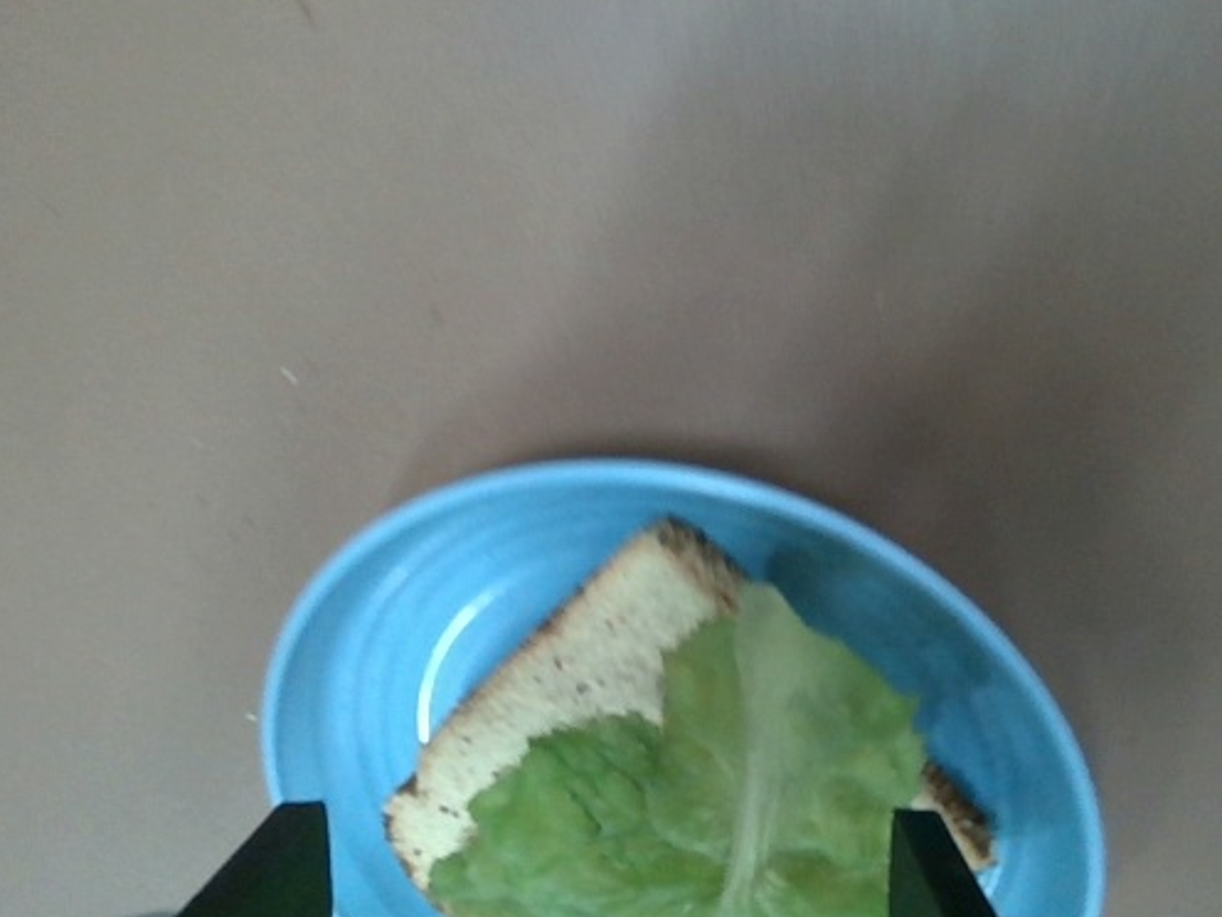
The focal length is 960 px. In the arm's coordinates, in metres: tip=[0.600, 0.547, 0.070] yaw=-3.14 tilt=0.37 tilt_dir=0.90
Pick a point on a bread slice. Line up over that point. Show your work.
Bread slice: at (590, 664)
Going straight down, the gripper lands at: (681, 674)
Error right in the picture ≈ -0.022 m
Error up in the picture ≈ -0.003 m
Picture right, in the arm's axes = (cos(yaw), sin(yaw)) = (cos(-3.14), sin(-3.14)) = (-1.000, -0.002)
Picture up, in the arm's axes = (-sin(yaw), cos(yaw)) = (0.002, -1.000)
Move = error right × picture right + error up × picture up = -0.022 × (-1.000, -0.002) + (-0.003) × (0.002, -1.000) = (0.022, 0.003) m
New position = tip + move = (0.600, 0.547) + (0.022, 0.003) = (0.622, 0.550) m
Distance to move = √(0.022² + 0.003²) = 0.022 m
Already lined up (within 0.02 m)? 0.022 ≥ 0.02, so no
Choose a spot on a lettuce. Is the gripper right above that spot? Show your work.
Lettuce: at (666, 891)
Going straight down, the gripper lands at: (681, 674)
Error right in the picture ≈ -0.003 m
Error up in the picture ≈ -0.057 m
Picture right, in the arm's axes = (cos(yaw), sin(yaw)) = (cos(-3.14), sin(-3.14)) = (-1.000, -0.002)
Picture up, in the arm's axes = (-sin(yaw), cos(yaw)) = (0.002, -1.000)
Move = error right × picture right + error up × picture up = -0.003 × (-1.000, -0.002) + (-0.057) × (0.002, -1.000) = (0.003, 0.057) m
New position = tip + move = (0.600, 0.547) + (0.003, 0.057) = (0.603, 0.604) m
Distance to move = √(0.003² + 0.057²) = 0.057 m
Lined up (within 0.02 m)? 0.057 ≥ 0.02, so no
